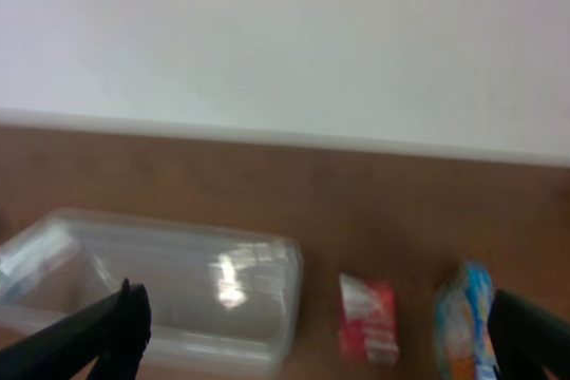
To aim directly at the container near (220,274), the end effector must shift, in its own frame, down.
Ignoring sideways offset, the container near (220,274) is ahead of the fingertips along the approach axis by 31.9 centimeters.
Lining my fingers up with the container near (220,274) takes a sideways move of 14.3 centimeters to the left.
